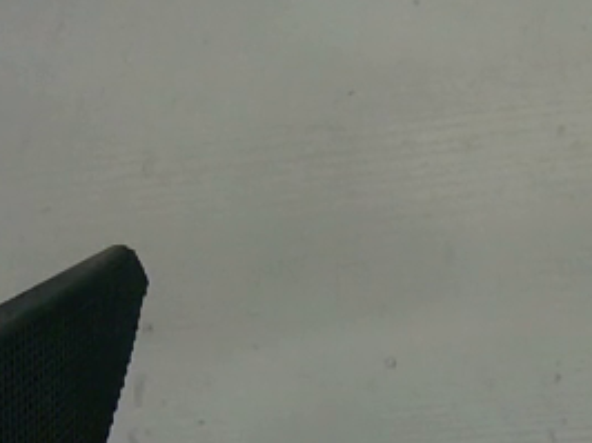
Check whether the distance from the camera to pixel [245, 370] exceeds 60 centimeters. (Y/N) N
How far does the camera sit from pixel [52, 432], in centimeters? Roughly 12.6 centimeters.
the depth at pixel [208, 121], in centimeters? Pixel [208, 121] sits about 34.6 centimeters away.
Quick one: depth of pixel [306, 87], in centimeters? Looks like 34.4 centimeters.
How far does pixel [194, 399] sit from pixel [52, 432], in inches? I get 8.5 inches.
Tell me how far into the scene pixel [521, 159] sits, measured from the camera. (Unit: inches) The camera is 13.2 inches from pixel [521, 159].
